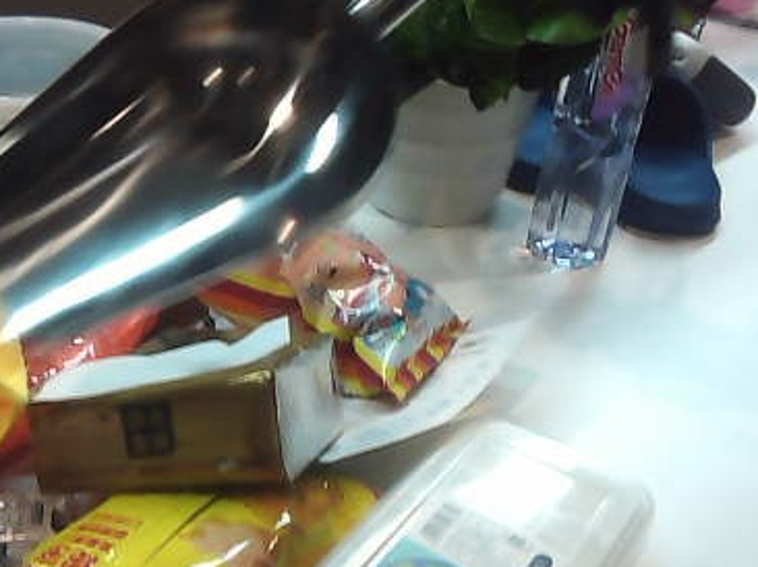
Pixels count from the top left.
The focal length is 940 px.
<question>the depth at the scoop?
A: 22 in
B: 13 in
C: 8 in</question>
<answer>B</answer>
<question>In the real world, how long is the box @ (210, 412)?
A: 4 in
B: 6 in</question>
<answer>B</answer>
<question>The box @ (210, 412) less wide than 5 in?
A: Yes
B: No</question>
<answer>A</answer>
